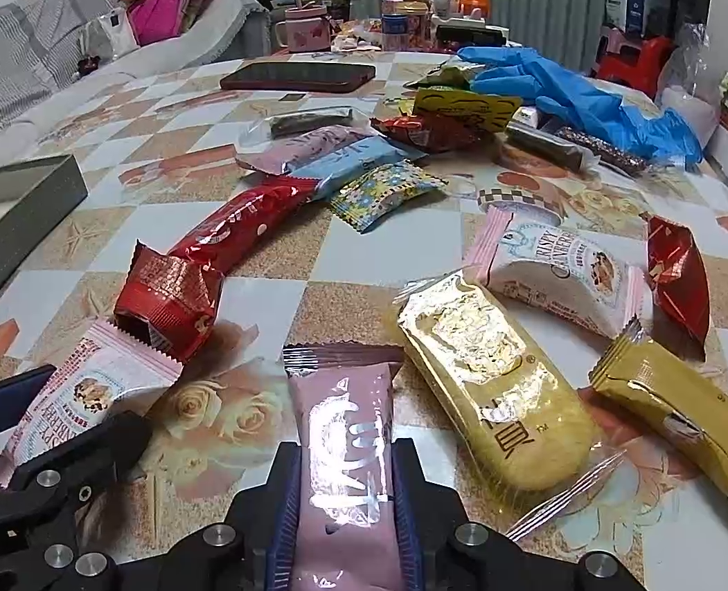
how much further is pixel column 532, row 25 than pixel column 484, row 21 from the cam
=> approximately 1.544 m
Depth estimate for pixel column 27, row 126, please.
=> approximately 0.870 m
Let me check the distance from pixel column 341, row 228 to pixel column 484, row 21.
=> approximately 1.018 m
